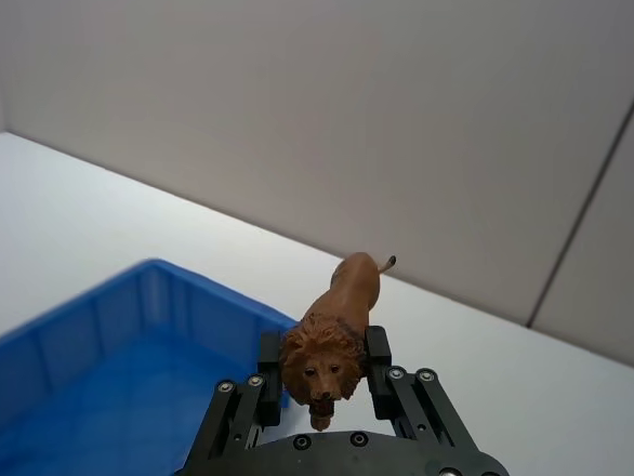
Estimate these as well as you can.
Comparing how far point (503, 396) and point (227, 449) are from the camera, the nearer is point (227, 449).
In the depth comparison of point (403, 75) and point (168, 296), the closer one is point (168, 296).
In camera coordinates, point (267, 2) has a depth of 0.494 meters.
Relative to the camera, point (476, 180) sits at a depth of 0.462 meters.
Seen from the camera, point (449, 65) lies at a depth of 0.432 meters.
